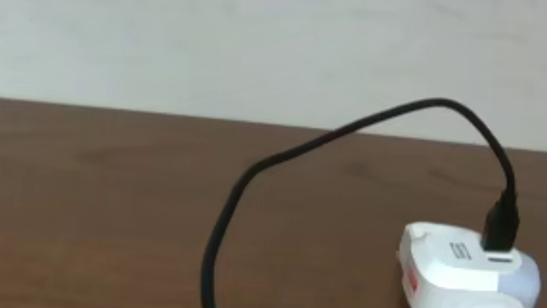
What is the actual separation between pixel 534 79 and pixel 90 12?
16.85 inches

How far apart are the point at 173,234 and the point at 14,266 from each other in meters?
0.11

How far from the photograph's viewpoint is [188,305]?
1.212 ft

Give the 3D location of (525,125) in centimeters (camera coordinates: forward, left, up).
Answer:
(63.9, -25.0, 2.7)

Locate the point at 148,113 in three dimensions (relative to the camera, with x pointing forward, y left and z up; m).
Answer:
(0.623, 0.127, 0.039)

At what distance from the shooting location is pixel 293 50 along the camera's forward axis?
606 millimetres

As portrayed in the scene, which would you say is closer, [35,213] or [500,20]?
[35,213]

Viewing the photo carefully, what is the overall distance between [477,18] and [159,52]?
0.30 meters

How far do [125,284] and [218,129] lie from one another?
25.3cm

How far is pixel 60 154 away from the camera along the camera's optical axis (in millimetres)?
526

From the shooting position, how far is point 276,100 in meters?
0.63

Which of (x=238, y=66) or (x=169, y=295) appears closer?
(x=169, y=295)

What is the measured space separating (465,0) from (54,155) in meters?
0.39

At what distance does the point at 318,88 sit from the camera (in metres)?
0.62

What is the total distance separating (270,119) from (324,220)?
0.19 m

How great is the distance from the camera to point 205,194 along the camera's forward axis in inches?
19.24

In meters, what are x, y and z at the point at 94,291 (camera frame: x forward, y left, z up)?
(0.370, 0.110, -0.085)

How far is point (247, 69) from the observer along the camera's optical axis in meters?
0.61

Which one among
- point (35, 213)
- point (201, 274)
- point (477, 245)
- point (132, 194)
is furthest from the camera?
point (132, 194)

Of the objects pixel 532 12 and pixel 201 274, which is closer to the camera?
pixel 201 274

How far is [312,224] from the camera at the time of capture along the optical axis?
1.532 feet

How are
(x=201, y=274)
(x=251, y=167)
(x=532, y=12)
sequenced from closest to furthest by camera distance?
(x=201, y=274) → (x=251, y=167) → (x=532, y=12)

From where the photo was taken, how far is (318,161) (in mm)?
563
